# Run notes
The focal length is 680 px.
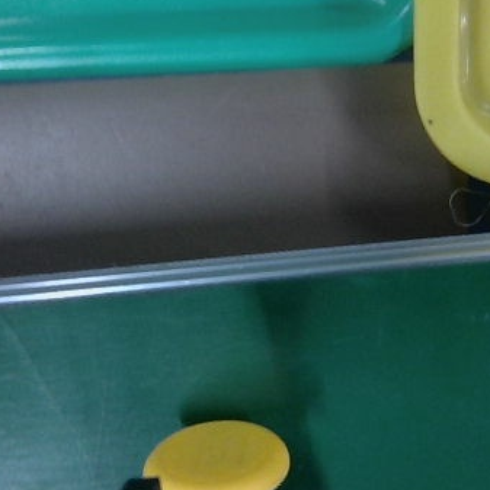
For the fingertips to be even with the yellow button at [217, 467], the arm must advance 31 mm.
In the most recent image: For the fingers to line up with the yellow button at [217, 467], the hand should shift 39 mm left.
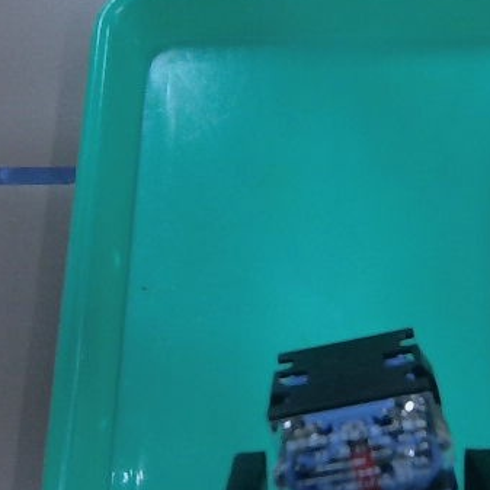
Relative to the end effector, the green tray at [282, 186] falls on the left.
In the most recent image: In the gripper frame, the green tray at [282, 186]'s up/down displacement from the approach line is 67 mm up.
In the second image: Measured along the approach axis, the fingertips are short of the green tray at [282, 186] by 192 mm.
